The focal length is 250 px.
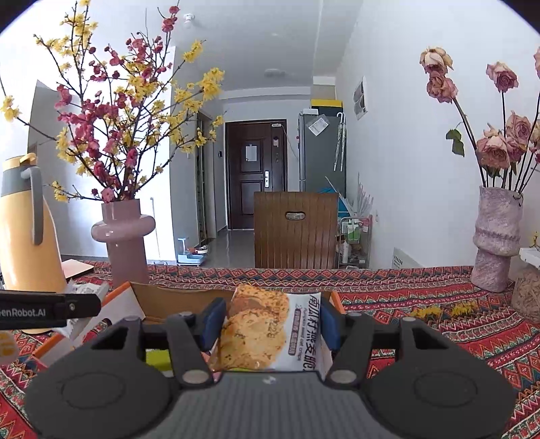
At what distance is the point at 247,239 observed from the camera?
4.074m

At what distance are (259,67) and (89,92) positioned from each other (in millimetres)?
2463

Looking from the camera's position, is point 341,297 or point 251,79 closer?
point 341,297

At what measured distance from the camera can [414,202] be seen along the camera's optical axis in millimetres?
1147

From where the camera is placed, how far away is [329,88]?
10.345 feet

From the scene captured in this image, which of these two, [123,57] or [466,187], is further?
[466,187]

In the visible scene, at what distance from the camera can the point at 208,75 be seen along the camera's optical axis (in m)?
0.287

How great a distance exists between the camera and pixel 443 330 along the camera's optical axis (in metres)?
0.310

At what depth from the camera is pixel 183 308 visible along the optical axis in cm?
36.3

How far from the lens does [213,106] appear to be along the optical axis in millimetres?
3721

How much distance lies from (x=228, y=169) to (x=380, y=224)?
3602mm

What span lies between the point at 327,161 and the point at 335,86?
4.170ft

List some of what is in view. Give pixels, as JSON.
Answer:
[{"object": "patterned red cloth", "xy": [422, 304]}]

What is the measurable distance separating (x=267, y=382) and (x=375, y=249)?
6.344ft

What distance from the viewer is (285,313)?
11.8 centimetres

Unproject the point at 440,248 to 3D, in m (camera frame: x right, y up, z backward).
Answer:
(0.724, -0.018, -0.894)

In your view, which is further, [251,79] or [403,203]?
[251,79]

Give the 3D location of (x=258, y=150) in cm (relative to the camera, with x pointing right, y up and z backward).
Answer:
(-24.3, 177.7, -456.1)
